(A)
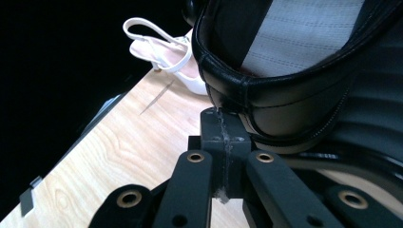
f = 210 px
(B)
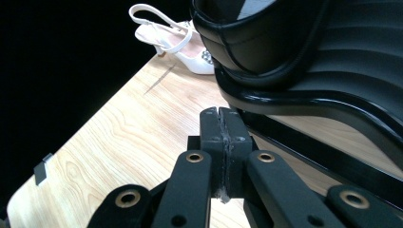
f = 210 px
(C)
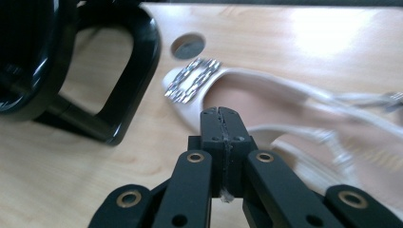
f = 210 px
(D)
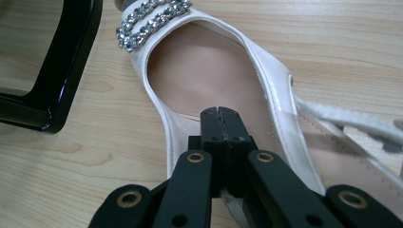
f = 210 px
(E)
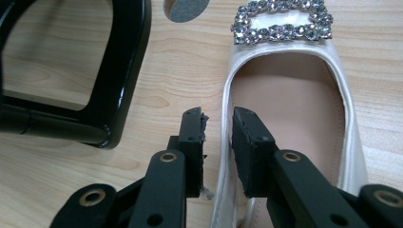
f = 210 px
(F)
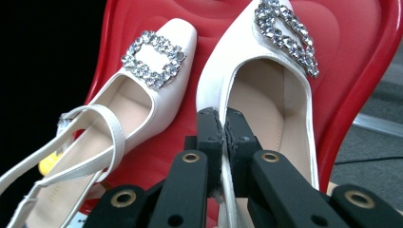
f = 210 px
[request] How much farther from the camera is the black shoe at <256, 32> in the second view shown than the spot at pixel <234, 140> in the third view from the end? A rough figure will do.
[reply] 42 mm
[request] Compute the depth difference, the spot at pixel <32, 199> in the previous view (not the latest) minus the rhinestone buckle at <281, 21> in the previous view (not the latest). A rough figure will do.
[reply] 94 mm
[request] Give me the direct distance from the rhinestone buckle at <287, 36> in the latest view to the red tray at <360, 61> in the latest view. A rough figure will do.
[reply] 62 mm
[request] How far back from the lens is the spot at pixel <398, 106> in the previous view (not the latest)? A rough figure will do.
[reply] 131 mm
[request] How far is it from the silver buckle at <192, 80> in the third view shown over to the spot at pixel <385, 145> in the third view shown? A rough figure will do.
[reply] 177 mm
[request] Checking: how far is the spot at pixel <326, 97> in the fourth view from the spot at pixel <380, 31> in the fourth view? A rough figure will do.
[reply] 61 mm
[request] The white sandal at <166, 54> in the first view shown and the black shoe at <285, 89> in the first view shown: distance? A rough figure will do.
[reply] 294 mm
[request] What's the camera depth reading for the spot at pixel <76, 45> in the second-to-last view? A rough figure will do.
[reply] 240 mm
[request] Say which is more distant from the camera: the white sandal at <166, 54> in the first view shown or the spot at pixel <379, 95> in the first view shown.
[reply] The white sandal at <166, 54> in the first view shown
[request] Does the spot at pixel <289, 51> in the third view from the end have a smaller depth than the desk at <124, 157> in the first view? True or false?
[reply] True
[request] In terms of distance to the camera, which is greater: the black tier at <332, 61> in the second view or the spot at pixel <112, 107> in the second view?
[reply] The spot at pixel <112, 107> in the second view
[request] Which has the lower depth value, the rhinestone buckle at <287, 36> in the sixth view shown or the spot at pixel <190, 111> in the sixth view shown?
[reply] The rhinestone buckle at <287, 36> in the sixth view shown
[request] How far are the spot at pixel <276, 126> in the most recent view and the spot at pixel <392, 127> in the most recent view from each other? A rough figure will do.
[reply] 1372 mm
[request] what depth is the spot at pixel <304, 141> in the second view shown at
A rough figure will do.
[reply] 243 mm
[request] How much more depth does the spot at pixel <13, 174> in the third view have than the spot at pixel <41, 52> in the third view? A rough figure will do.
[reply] 108 mm
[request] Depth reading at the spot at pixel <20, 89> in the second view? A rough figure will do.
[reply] 456 mm
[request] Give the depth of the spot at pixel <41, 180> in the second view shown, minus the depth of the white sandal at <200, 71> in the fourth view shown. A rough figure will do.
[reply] 208 mm
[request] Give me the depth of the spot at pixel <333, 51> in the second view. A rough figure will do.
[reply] 164 mm
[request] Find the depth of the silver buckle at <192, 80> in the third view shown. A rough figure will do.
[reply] 207 mm
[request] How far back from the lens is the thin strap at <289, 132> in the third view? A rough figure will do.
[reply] 185 mm
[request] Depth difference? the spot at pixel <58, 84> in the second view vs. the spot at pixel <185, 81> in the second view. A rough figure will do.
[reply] 112 mm
